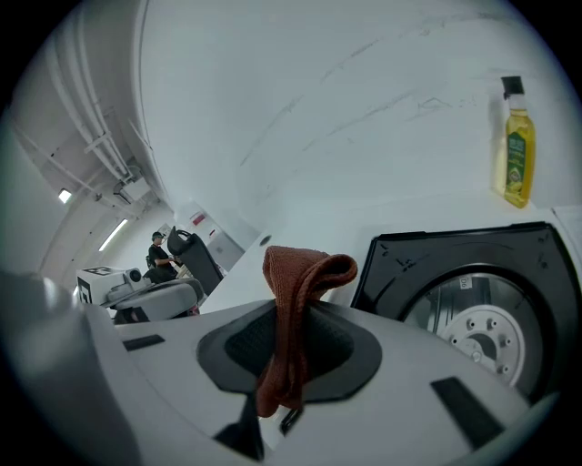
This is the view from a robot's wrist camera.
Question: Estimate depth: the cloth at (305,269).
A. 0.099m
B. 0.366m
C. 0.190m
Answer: A. 0.099m

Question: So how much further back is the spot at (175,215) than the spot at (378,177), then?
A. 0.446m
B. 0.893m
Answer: B. 0.893m

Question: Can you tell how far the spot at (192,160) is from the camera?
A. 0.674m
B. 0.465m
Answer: A. 0.674m

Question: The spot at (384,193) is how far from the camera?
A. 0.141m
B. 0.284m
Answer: B. 0.284m

